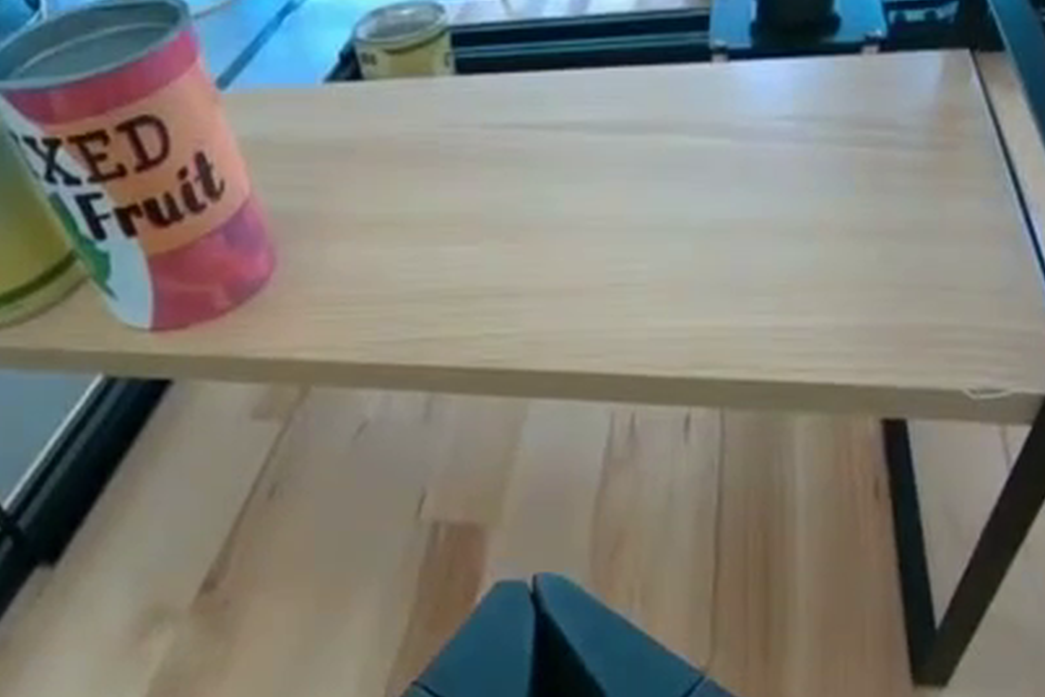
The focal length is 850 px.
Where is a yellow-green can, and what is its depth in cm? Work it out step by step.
Pixel: (401, 37)
Edge pixels: (354, 44), (450, 36)
Size in pixels = √((450 − 354)² + (44 − 36)²) = 96 px
Real size ≈ 6.6 cm
Depth = focal length × real size ÷ size in pixels = 850 × 6.6 ÷ 96 = 58.4 cm
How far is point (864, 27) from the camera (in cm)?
62.2
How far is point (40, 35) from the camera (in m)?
0.254
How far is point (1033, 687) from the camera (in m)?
0.302
